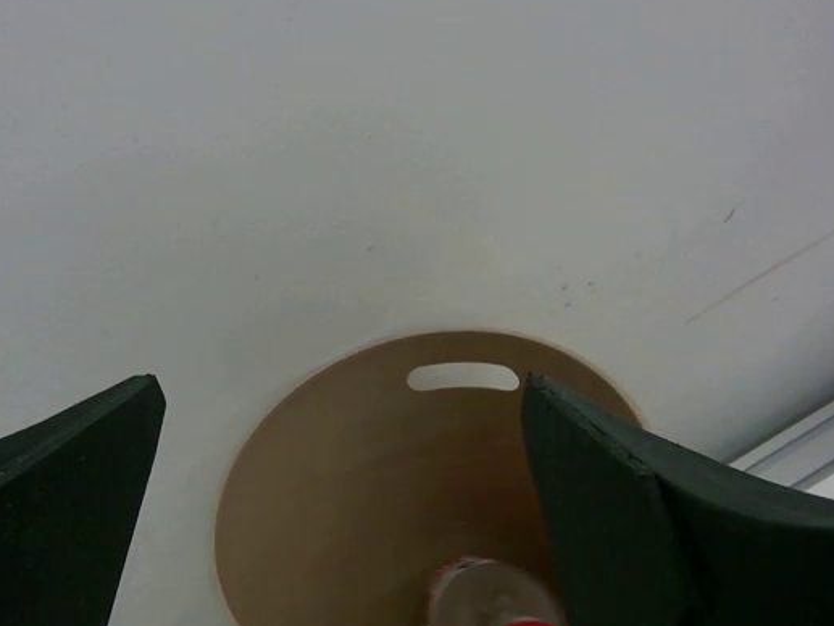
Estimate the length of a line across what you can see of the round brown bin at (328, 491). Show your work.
Actual size ≈ 18.9 cm
Opposite edges: (224, 602), (609, 381)
Apparent size = √((609 - 224)² + (602 - 381)²) = 444 px
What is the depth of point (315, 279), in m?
0.319
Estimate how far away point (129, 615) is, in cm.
37.1
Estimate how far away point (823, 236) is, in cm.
45.9
